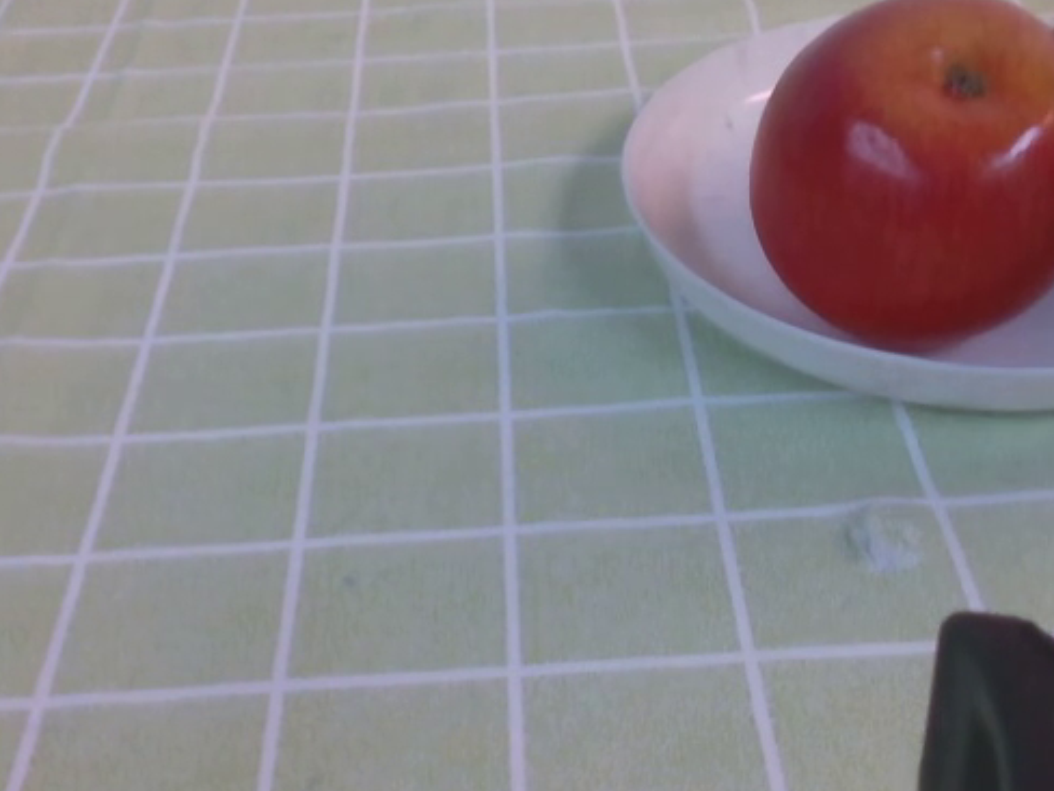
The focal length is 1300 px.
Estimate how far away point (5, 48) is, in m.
0.49
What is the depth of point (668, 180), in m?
0.39
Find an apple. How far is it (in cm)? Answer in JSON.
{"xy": [927, 167], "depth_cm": 27.9}
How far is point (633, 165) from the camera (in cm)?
37.7
